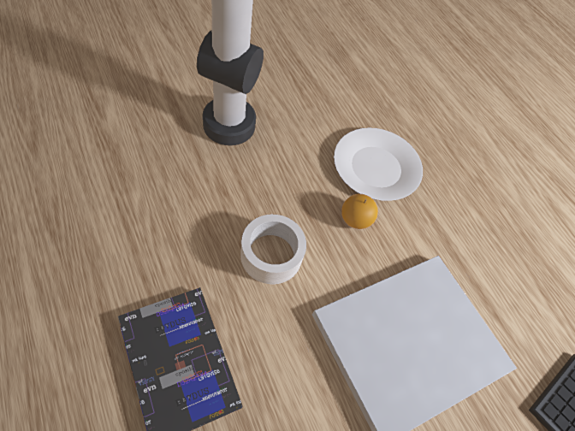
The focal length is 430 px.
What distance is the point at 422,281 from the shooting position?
70.2 cm

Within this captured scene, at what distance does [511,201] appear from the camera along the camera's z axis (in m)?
0.838

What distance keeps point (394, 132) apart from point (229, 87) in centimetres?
36.2

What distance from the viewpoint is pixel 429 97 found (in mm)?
956

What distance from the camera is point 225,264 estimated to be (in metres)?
0.694

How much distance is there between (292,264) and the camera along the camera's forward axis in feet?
2.156

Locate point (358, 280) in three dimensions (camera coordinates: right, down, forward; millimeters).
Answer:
(117, 108, 711)

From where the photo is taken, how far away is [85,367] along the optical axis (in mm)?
589

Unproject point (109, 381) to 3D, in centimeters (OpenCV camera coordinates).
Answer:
(-24.4, 22.9, 58.5)

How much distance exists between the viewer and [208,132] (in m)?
0.805

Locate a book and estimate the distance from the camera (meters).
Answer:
(178, 363), 0.593 meters

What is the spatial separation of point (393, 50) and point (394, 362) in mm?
727

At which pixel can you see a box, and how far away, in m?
(411, 346), 0.645 m

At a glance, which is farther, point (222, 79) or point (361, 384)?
point (222, 79)

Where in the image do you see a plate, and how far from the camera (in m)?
(378, 164), 0.836 m

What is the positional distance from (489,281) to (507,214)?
6.16 inches

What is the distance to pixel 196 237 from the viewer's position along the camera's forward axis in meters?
0.712

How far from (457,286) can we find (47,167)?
72.4 centimetres

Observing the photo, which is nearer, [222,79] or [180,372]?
[180,372]

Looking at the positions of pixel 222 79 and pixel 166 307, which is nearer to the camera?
pixel 166 307
